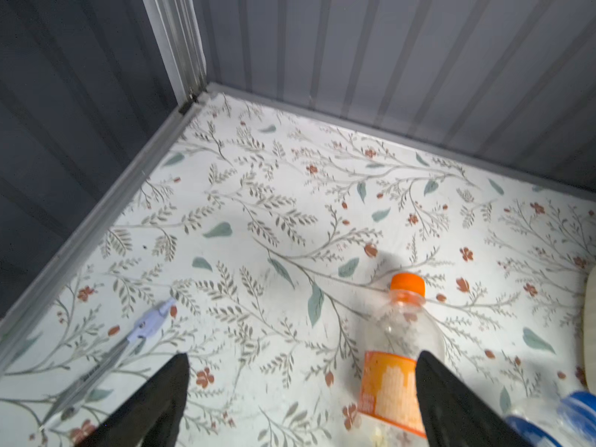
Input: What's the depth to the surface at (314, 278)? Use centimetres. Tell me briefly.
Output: From the lens, the surface at (314, 278) is about 26.4 centimetres away.
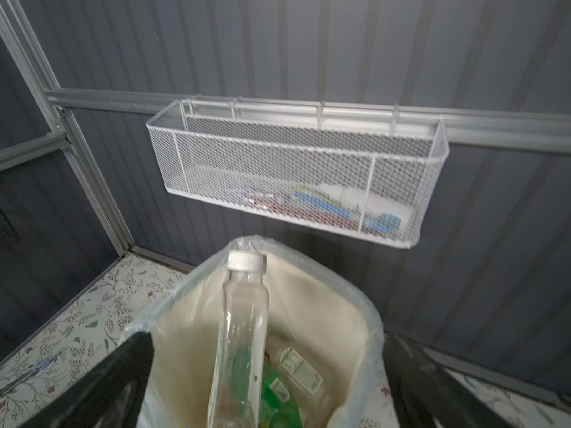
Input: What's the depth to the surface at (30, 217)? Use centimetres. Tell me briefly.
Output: From the lens, the surface at (30, 217) is about 55.8 centimetres away.
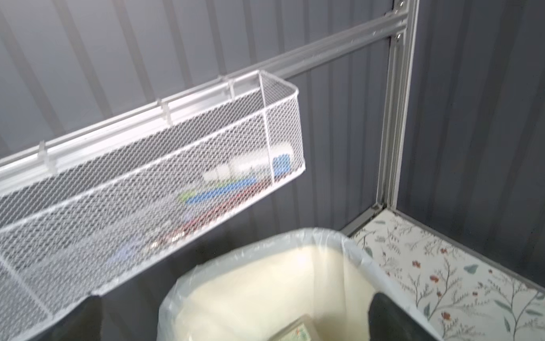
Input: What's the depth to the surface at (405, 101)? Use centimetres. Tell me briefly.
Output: From the lens, the surface at (405, 101) is about 67.0 centimetres away.
